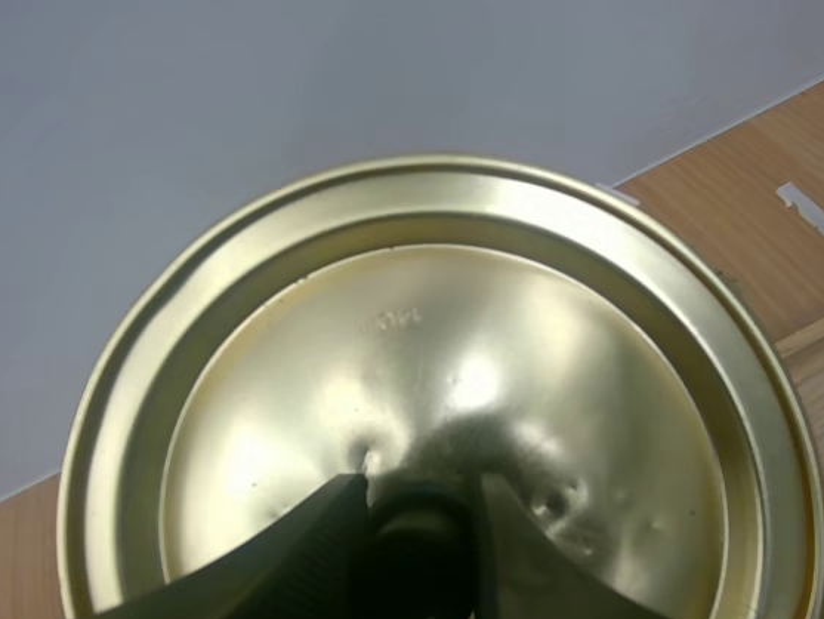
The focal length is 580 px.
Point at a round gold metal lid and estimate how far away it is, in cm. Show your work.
Location: (432, 317)
Edge pixels: (98, 366), (812, 456)
Apparent size = √((812 - 98)² + (456 - 366)²) = 720 px
Physical size ≈ 16.2 cm
Depth = focal length · physical size / apparent size = 580 · 16.2 / 720 = 13.1 cm
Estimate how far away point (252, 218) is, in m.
0.132
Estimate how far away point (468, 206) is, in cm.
13.0
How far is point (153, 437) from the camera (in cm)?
13.6
